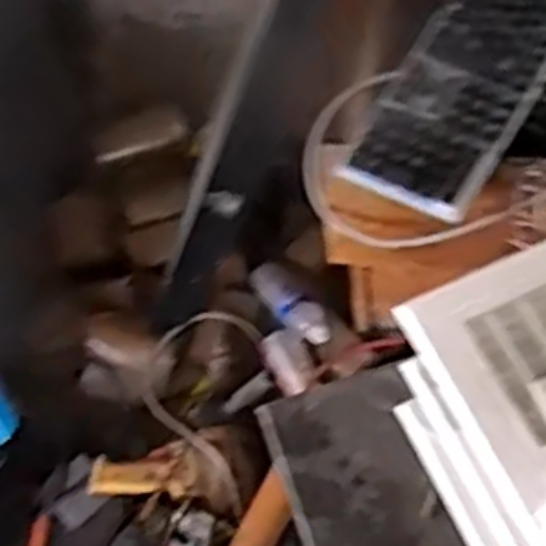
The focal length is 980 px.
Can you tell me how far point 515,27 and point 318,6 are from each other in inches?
10.07

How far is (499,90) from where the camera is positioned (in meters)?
0.941

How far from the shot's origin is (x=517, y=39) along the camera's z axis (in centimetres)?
96.9

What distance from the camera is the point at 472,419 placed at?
634mm

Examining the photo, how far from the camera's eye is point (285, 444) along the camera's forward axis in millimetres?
749

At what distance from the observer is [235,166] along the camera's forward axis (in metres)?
1.317

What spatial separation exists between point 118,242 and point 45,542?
61.5 centimetres

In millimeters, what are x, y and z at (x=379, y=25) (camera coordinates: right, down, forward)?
(129, -289, 1196)

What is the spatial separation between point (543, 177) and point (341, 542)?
0.412 meters

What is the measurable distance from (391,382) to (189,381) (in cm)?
99.7

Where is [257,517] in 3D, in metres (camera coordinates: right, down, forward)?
(-0.024, 0.368, 1.464)

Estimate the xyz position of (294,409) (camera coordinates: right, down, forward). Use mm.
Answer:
(17, 107, 766)

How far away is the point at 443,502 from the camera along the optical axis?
2.240 feet

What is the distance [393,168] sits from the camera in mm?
915

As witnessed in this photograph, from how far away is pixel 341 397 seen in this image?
762 mm

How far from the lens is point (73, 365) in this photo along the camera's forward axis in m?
1.723
